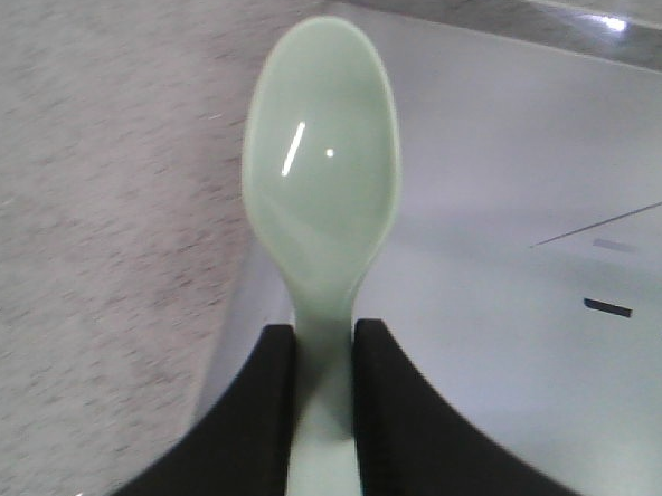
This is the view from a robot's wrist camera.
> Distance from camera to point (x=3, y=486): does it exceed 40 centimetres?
no
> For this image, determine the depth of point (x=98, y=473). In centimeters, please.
24.6 centimetres
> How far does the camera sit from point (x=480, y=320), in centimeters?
25.4 centimetres
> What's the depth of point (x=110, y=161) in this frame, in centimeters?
28.6 centimetres
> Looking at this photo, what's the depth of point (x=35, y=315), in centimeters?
25.8 centimetres
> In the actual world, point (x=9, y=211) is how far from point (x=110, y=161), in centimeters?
5.3 centimetres
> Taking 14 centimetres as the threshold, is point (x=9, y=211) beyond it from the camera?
yes
